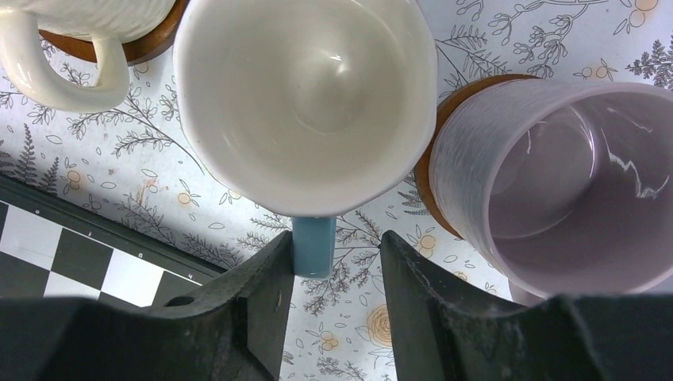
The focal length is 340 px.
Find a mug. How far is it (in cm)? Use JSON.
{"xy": [323, 140], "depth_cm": 13.0}
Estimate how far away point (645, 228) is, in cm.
15.7
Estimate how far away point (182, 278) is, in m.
0.233
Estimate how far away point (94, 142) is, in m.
0.231
